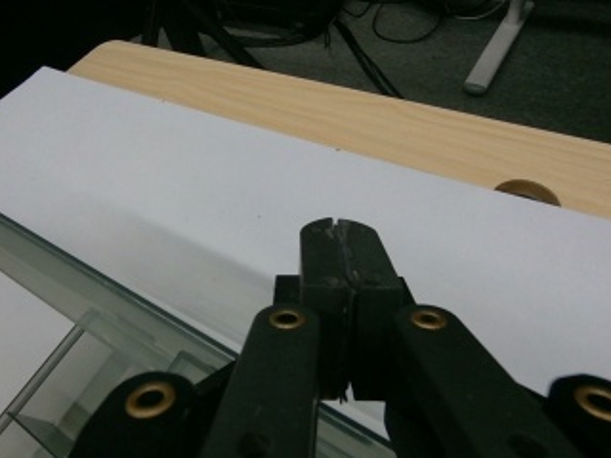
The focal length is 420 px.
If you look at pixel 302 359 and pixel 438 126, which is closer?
pixel 302 359

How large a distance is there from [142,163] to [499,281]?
305 mm

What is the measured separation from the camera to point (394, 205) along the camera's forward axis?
0.304 m

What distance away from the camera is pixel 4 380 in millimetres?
272

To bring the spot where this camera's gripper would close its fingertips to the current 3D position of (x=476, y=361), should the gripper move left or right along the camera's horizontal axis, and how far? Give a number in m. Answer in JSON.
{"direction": "right", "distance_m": 0.017}

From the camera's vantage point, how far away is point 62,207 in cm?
35.5

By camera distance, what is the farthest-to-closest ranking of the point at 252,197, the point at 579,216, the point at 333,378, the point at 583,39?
the point at 583,39, the point at 252,197, the point at 579,216, the point at 333,378

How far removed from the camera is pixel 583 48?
1313 millimetres

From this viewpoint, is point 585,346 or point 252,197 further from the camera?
point 252,197

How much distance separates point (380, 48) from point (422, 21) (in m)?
0.206

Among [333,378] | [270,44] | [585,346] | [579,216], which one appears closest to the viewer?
[333,378]

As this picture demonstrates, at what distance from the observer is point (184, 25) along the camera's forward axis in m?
1.413

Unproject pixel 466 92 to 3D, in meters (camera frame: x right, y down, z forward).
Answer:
(0.496, -0.420, 1.279)

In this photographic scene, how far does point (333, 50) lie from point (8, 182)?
53.10 inches

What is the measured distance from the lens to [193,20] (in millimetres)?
1384

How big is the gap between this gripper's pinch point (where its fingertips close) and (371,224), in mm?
190

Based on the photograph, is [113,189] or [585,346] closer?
[585,346]

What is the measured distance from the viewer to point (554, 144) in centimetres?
34.3

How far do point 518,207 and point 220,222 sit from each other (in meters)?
0.215

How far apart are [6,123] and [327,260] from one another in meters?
0.495

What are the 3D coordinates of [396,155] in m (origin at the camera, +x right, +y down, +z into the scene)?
(0.079, -0.064, 0.362)

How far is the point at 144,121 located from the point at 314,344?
39.6 cm

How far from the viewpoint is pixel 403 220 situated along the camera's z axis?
29.6 centimetres

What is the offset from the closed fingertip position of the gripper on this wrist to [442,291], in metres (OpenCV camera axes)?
(0.079, 0.033, 0.149)

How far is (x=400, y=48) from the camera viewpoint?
145.4 cm

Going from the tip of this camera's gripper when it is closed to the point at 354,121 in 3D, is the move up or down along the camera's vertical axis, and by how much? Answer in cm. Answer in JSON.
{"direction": "up", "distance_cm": 10.8}

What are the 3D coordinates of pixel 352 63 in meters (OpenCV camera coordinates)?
(0.165, -0.583, 1.464)
